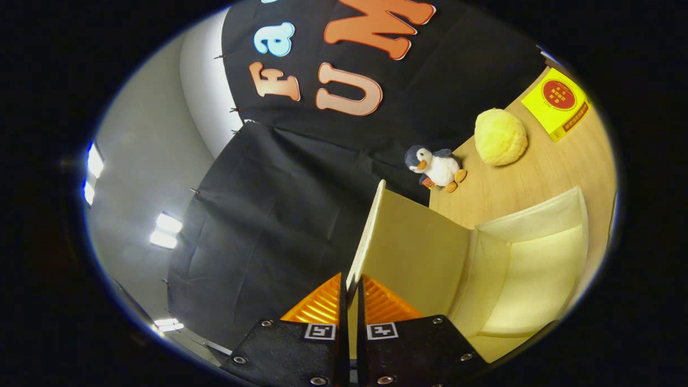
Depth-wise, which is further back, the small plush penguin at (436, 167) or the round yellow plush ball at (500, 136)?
The small plush penguin.

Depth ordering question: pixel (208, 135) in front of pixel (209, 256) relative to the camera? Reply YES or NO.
NO.

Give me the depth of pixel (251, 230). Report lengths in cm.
Approx. 86.6 centimeters.

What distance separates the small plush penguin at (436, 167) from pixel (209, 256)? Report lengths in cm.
Approx. 117.7 centimeters.

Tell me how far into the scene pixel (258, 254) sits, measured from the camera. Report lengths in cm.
Approx. 81.4 centimeters.

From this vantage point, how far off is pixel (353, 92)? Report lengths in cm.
Approx. 70.5 centimeters.

